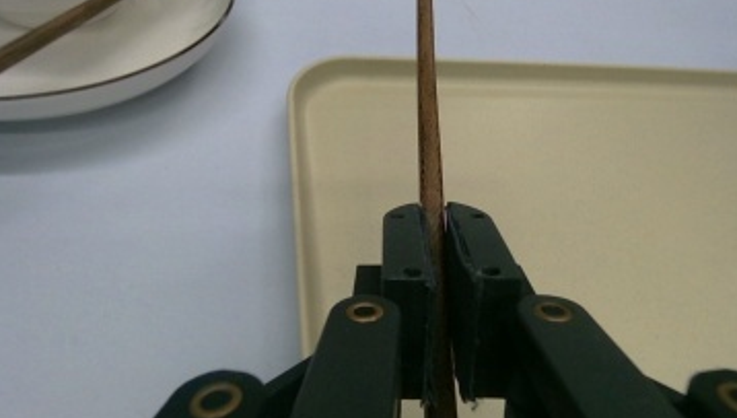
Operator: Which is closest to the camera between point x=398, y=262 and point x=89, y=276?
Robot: Point x=398, y=262 sits closer.
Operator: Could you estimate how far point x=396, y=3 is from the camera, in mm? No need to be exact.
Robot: About 309 millimeters.
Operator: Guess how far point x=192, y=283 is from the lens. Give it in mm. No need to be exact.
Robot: 162 millimeters from the camera.
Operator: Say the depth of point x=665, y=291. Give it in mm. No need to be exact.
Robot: Estimated at 182 millimeters.
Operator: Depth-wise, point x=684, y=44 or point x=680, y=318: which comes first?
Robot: Point x=680, y=318 is the nearer one.
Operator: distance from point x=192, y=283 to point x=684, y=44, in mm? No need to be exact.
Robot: Roughly 379 millimeters.
